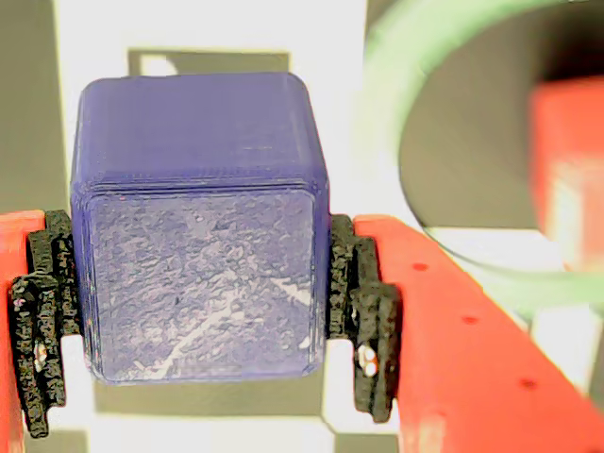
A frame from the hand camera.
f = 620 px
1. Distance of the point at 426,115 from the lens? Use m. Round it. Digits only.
0.13
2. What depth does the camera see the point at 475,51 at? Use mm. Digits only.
127
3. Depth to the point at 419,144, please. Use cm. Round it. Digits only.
14
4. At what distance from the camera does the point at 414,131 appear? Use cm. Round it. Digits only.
13
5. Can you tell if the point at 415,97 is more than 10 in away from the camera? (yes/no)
no
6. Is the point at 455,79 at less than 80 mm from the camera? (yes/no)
no
